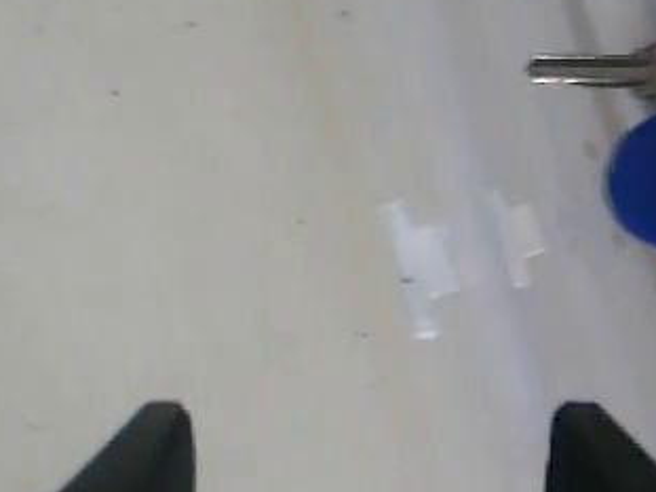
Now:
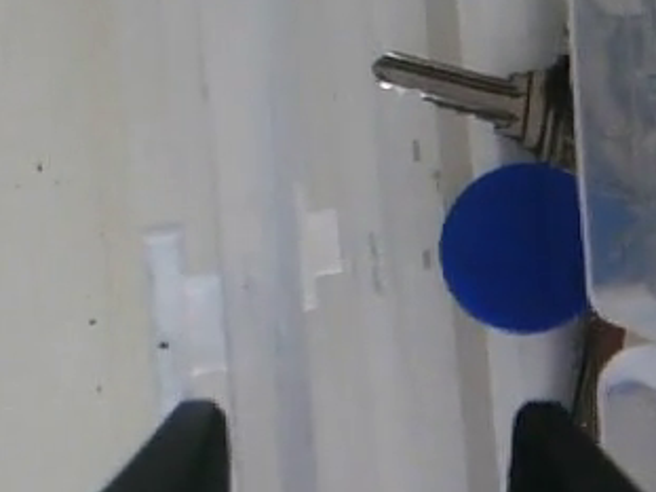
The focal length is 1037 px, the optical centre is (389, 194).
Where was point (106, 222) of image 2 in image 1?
[352, 238]
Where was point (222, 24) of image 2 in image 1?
[406, 71]
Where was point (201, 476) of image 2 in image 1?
on the gripper
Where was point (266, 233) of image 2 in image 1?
[475, 225]
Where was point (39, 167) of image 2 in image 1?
[296, 206]
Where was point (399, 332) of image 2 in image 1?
[602, 287]
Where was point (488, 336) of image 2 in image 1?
out of view
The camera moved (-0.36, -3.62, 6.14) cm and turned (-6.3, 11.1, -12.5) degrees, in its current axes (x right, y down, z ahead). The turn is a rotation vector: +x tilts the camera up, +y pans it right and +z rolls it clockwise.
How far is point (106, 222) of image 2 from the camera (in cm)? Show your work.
Match in image 1: (352, 238)
Lens distortion: small
With the camera's turn undone = (352, 238) rotated by (6.3, -11.1, 12.5) degrees = (152, 92)
Parallax in y = 92 - 222 = -130 px
Pixels from centre = 92 - 194 = -102 px
Depth = (focal length · move down - pixels from centre · move ahead) / parallax = (1037 · (-3.62) - (-102) · 6.14) / (-130) = (-3753.94 - (-626.28)) / (-130) = -3127.66 / (-130) = 24.1 cm
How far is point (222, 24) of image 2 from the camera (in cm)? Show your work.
Match in image 1: (406, 71)
Lens distortion: small
With the camera's turn undone = (406, 71) rotated by (6.3, -11.1, 12.5) degrees = (243, -64)
Parallax in y = -64 - 24 = -88 px
Pixels from centre = -64 - 194 = -258 px
Depth = (focal length · move down - pixels from centre · move ahead) / parallax = (1037 · (-3.62) - (-258) · 6.14) / (-88) = (-3753.94 - (-1584.12)) / (-88) = -2169.82 / (-88) = 24.7 cm
